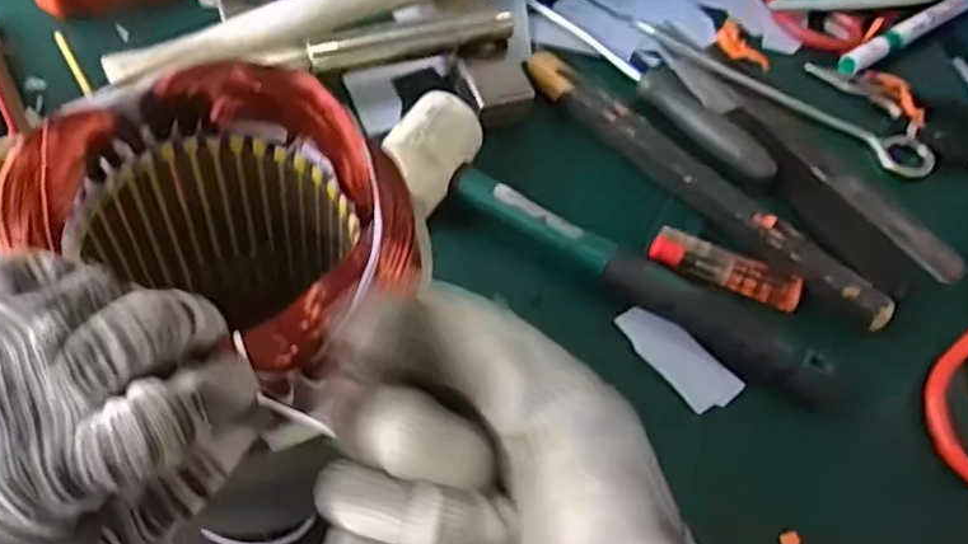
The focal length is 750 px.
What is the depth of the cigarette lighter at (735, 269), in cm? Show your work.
Edges: (652, 241), (801, 298)
True size ≈ 9.3 cm
Size in pixels = sqrt((801 - 652)^2 + (298 - 241)^2) = 160 px
Depth = focal length * true size / size in pixels = 750 * 9.3 / 160 = 43.6 cm
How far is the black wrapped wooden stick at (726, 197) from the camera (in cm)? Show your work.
Edges: (526, 63), (888, 325)
True size ≈ 27.2 cm
Size in pixels = sqrt((888 - 526)^2 + (325 - 63)^2) = 447 px
Depth = focal length * true size / size in pixels = 750 * 27.2 / 447 = 45.6 cm
